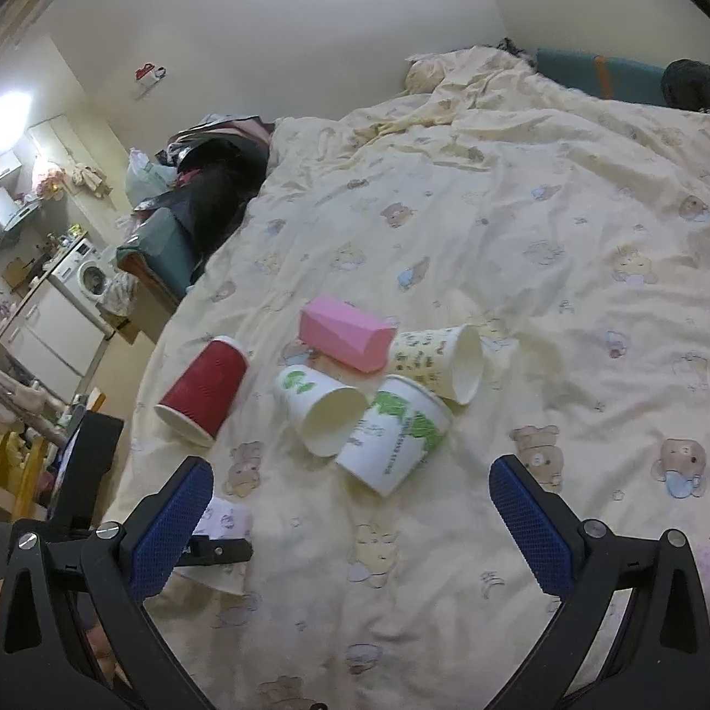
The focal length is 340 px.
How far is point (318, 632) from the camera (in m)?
0.20
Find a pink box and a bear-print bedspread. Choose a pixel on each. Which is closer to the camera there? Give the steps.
Pink box: at (347, 333), depth ≈ 33.5 cm
Bear-print bedspread: at (608, 242), depth ≈ 30.1 cm
Comparison: 30.1 < 33.5
Closer: bear-print bedspread
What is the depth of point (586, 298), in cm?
28.1
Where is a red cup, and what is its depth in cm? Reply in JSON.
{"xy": [195, 408], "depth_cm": 34.6}
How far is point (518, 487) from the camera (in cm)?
8.8
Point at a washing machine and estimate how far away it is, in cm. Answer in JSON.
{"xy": [80, 274], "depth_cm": 201.0}
